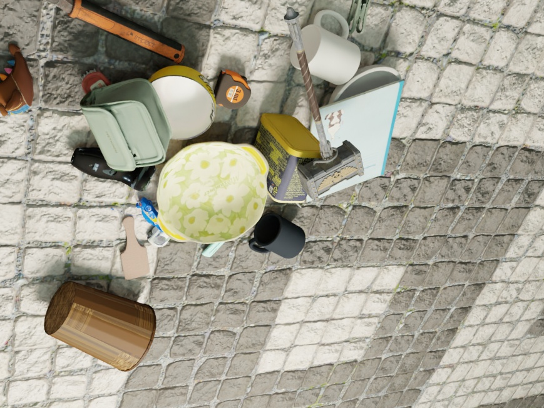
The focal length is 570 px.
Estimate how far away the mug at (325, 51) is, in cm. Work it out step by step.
Edges: (301, 30), (361, 58)
Physical span ≈ 11.0 cm
Span in pixels = √((361 - 301)² + (58 - 30)²) = 66 px
Distance from the camera = focal length × physical span / span in pixels = 570 × 11.0 / 66 = 95.0 cm
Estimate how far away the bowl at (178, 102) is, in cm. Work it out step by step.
Edges: (171, 65), (198, 136)
Physical span ≈ 11.7 cm
Span in pixels = √((198 - 171)² + (136 - 65)²) = 76 px
Distance from the camera = focal length × physical span / span in pixels = 570 × 11.7 / 76 = 87.8 cm
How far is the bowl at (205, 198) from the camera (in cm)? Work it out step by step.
Edges: (156, 192), (267, 192)
Physical span ≈ 19.4 cm
Span in pixels = 267 - 156 = 111 px
Distance from the camera = focal length × physical span / span in pixels = 570 × 19.4 / 111 = 99.6 cm
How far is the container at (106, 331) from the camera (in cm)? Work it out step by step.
Edges: (52, 295), (151, 344)
Physical span ≈ 20.3 cm
Span in pixels = √((151 - 52)² + (344 - 295)²) = 110 px
Distance from the camera = focal length × physical span / span in pixels = 570 × 20.3 / 110 = 105.2 cm
